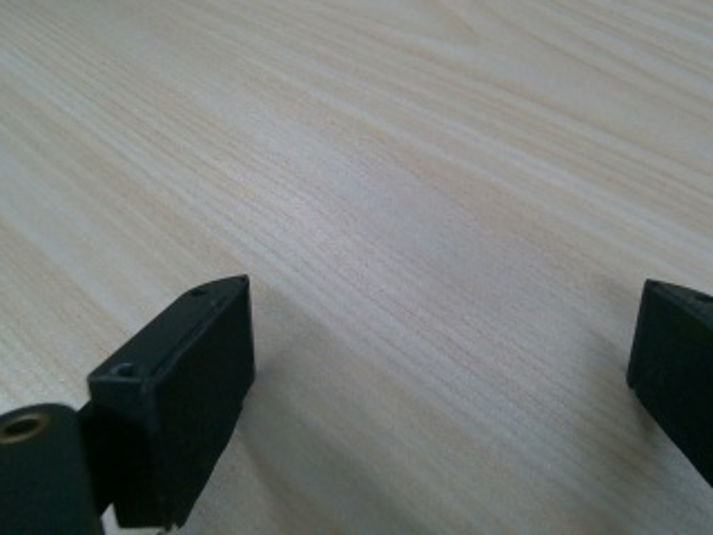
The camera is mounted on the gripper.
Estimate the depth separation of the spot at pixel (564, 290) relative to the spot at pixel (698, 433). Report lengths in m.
0.042
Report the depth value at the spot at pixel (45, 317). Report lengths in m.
0.116
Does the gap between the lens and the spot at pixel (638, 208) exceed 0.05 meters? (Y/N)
Y
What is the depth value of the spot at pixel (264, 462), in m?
0.098
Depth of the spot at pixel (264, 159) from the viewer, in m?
0.135
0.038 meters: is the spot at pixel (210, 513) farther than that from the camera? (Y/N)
Y
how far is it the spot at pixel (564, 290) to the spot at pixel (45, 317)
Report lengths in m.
0.120
